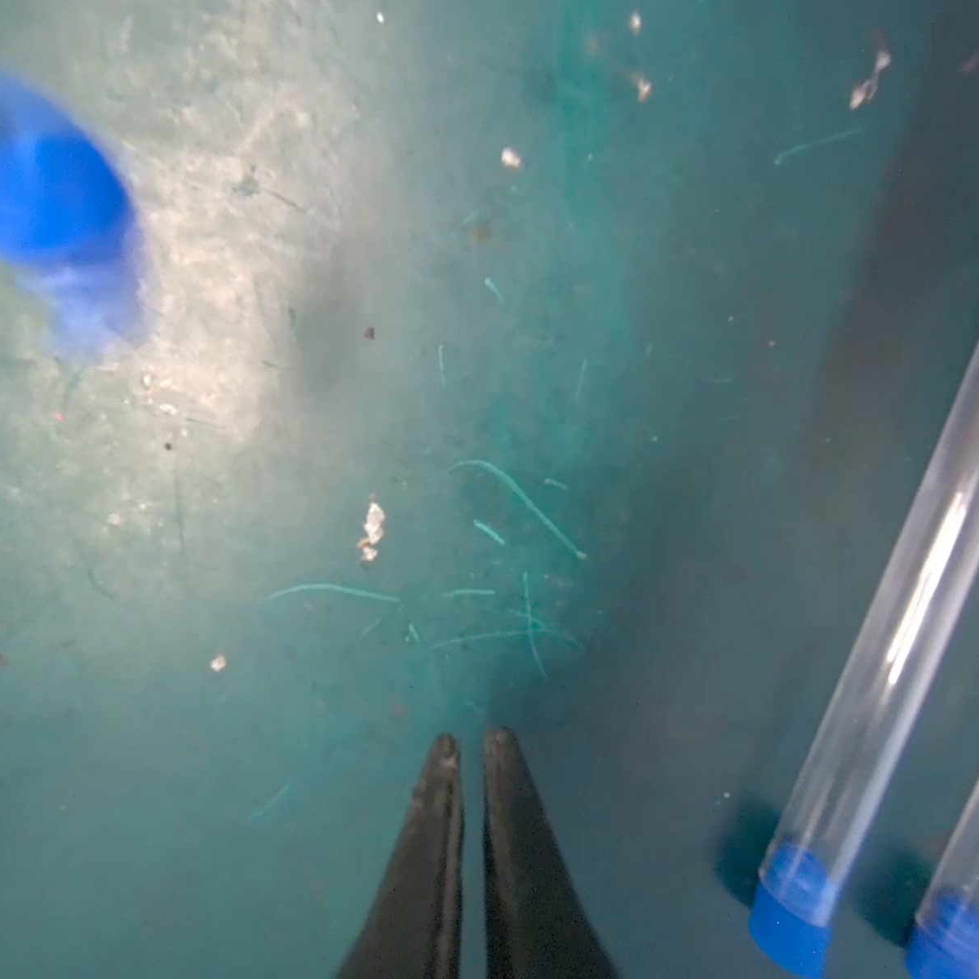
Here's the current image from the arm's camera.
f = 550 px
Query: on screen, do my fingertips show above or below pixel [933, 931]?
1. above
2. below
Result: 1
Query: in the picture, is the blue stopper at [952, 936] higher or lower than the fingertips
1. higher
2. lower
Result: 2
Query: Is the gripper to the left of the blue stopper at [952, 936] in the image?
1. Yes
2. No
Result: 1
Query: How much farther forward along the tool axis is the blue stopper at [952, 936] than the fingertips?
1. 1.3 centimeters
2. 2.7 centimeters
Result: 1
